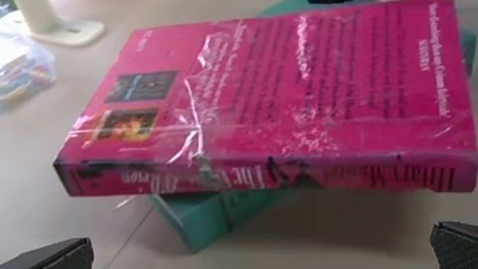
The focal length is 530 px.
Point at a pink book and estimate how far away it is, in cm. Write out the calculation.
Pixel: (282, 92)
Edge pixels: (92, 99), (469, 93)
Span in the image = √((469 − 92)² + (99 − 93)²) = 377 px
Physical span ≈ 21.7 cm
Distance from the camera = focal length × physical span ÷ span in the image = 530 × 21.7 ÷ 377 = 30.5 cm
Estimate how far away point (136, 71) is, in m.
0.347
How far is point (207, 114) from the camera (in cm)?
29.8
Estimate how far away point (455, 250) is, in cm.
9.8
